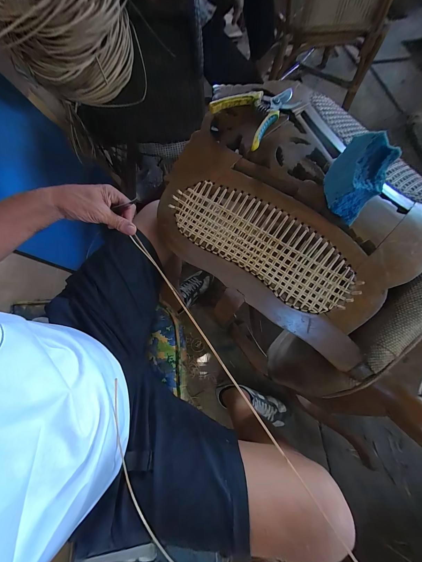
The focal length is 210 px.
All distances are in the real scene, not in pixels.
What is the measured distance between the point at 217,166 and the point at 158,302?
0.341 m

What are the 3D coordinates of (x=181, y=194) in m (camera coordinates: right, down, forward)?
(-0.062, -0.180, 0.435)

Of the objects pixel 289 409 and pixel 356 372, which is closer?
pixel 356 372

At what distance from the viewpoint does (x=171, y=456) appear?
0.339 meters

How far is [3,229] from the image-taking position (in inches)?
12.97

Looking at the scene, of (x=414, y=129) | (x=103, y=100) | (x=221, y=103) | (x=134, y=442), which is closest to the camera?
(x=134, y=442)

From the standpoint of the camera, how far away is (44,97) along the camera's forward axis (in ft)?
2.949

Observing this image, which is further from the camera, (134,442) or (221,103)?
(221,103)

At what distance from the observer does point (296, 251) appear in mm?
392

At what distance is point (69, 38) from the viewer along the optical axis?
377mm

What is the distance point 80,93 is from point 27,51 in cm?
10.4

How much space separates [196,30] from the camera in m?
0.572

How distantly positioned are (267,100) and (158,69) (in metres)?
0.599

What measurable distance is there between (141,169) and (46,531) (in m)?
1.102

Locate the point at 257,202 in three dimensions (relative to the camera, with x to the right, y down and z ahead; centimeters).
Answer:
(9.0, -15.1, 40.6)

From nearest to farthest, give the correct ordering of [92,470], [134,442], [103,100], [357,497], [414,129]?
[92,470] < [134,442] < [103,100] < [357,497] < [414,129]

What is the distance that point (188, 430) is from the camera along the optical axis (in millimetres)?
373

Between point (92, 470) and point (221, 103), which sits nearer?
point (92, 470)

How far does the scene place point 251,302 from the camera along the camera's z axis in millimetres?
413

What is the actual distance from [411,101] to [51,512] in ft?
6.694

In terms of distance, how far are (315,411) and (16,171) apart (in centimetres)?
144.2

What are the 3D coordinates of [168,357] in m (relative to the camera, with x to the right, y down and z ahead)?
(-0.099, 0.179, 0.491)

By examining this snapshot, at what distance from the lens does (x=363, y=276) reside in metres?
0.368
